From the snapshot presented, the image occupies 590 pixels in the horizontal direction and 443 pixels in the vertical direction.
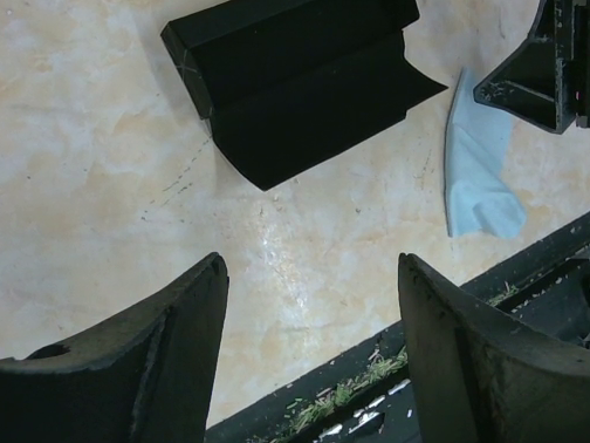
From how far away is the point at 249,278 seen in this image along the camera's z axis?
27.9cm

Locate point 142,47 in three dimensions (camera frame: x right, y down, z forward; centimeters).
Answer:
(-8.4, -9.6, 25.1)

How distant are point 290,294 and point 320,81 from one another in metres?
0.137

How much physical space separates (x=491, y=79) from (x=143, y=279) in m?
0.270

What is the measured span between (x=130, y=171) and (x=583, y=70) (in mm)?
272

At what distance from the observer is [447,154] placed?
0.347m

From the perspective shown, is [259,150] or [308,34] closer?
[259,150]

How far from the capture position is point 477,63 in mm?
362

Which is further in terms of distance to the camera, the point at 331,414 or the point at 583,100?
the point at 331,414

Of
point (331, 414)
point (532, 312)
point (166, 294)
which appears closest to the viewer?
point (166, 294)

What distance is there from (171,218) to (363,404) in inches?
7.17

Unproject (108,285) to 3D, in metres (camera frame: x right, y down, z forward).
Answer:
(-0.099, 0.034, 0.245)

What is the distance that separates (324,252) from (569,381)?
253 mm

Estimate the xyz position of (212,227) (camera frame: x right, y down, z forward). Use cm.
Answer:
(-4.8, 0.4, 26.9)

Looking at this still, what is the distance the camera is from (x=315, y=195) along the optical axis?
298 millimetres

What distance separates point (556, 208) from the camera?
40.5 centimetres

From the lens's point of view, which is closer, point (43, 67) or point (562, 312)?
point (43, 67)

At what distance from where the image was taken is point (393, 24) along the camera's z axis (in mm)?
309

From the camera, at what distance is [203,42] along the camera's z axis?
233 millimetres

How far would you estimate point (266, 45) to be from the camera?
0.916 ft

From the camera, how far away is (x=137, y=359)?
77 mm

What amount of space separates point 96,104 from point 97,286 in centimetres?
9.5

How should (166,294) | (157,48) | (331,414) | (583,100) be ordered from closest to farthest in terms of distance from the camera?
(166,294) → (157,48) → (583,100) → (331,414)
